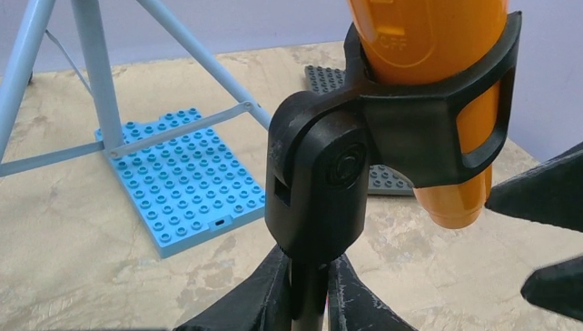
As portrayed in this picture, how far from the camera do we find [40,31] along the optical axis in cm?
28.4

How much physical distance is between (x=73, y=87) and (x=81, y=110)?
0.174 feet

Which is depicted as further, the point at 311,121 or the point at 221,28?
the point at 221,28

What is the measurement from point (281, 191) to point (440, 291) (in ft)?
1.239

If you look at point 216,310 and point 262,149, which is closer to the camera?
point 216,310

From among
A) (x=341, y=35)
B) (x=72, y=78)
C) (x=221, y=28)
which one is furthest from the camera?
(x=341, y=35)

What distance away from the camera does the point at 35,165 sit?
0.338 metres

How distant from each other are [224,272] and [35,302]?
0.513ft

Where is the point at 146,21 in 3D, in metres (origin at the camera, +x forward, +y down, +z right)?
(0.629, -0.217, -0.218)

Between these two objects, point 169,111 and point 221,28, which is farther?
point 221,28

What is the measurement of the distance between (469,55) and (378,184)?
1.364 ft

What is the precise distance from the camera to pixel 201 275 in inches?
15.01

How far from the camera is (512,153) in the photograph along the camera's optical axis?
2.078 feet

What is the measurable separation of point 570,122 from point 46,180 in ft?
2.395

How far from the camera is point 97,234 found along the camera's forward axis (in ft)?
1.313

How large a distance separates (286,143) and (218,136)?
16.89 inches

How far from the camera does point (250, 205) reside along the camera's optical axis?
42.9cm

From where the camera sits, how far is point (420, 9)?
2.92 inches

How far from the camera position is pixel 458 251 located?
17.84 inches

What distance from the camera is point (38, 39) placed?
0.934 ft

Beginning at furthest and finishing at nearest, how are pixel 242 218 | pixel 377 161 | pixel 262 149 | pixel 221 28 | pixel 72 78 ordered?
pixel 221 28, pixel 72 78, pixel 262 149, pixel 242 218, pixel 377 161

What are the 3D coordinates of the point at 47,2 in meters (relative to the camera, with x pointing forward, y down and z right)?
(0.283, -0.108, -0.161)

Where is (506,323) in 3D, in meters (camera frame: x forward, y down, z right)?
(0.387, 0.169, 0.231)
